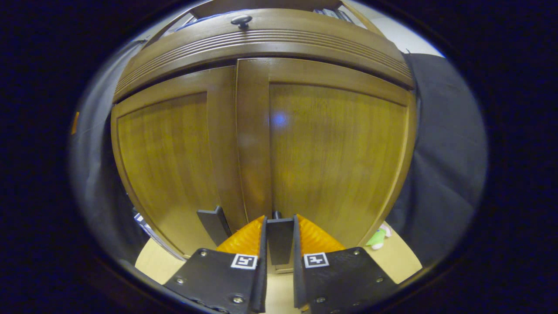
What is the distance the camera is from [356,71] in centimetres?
9.8

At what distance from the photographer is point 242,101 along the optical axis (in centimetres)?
10.1

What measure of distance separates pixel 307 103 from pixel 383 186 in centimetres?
18.7

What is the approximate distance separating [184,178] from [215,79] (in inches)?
4.79

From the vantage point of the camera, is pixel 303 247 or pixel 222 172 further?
pixel 222 172

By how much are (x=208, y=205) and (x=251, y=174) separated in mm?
81

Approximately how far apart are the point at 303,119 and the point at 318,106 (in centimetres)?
2.0

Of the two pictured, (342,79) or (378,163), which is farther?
(378,163)

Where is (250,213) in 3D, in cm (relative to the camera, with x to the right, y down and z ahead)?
(-3.3, 6.9, 14.6)

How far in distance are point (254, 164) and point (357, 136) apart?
0.371ft

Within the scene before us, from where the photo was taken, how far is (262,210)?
145mm

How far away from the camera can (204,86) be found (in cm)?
9.2

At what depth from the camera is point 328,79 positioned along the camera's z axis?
0.102 metres

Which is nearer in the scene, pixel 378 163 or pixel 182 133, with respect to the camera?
pixel 182 133

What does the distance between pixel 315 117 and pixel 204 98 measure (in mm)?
104

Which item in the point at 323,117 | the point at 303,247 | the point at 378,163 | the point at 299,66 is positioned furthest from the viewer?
the point at 378,163

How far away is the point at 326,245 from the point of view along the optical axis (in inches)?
2.96

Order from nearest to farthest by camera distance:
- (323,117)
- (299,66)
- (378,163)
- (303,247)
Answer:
(303,247) → (299,66) → (323,117) → (378,163)

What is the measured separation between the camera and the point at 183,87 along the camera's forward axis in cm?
8.9

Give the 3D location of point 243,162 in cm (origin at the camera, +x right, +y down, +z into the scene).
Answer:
(-3.2, 0.2, 12.1)

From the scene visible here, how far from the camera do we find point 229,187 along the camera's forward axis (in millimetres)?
132

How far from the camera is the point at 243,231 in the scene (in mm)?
96

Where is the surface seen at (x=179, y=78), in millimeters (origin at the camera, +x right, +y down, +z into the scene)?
(-96, -89, 85)
